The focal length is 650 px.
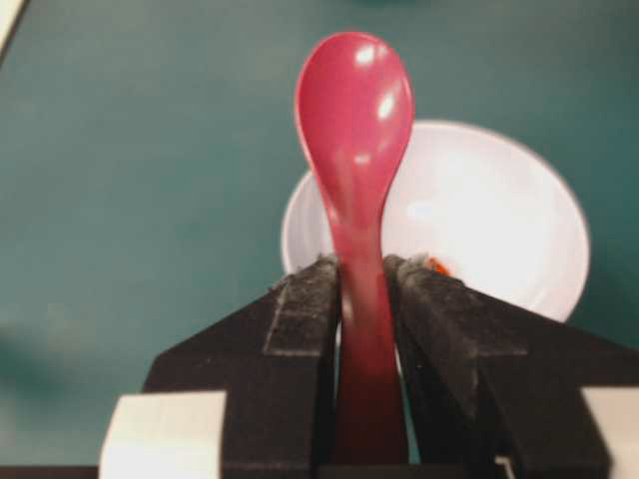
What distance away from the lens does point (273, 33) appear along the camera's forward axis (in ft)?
1.720

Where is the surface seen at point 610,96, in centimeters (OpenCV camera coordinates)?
(21.0, -10.9, 46.3)

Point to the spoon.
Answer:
(356, 130)

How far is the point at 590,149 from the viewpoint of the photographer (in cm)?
43.6

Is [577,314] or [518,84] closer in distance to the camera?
[577,314]

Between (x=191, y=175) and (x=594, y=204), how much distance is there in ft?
0.869

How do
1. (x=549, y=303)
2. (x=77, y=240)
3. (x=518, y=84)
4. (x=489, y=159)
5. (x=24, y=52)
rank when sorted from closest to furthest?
(x=549, y=303), (x=489, y=159), (x=77, y=240), (x=518, y=84), (x=24, y=52)

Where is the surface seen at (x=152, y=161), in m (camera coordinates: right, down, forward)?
(-0.114, -0.062, 0.453)

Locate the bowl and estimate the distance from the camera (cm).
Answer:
(519, 229), 36.3 cm

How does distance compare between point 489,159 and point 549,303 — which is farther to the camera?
point 489,159

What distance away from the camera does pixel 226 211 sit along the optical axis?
0.425 metres

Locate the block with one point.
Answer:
(436, 265)

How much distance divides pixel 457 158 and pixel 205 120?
0.636 ft

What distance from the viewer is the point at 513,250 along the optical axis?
0.363 metres

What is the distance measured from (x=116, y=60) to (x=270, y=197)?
19.4 centimetres

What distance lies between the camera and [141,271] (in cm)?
40.3

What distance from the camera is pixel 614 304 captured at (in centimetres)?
37.1

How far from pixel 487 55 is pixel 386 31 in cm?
8.2

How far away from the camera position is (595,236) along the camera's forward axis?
39.7 cm

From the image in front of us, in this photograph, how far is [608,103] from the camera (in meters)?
0.459
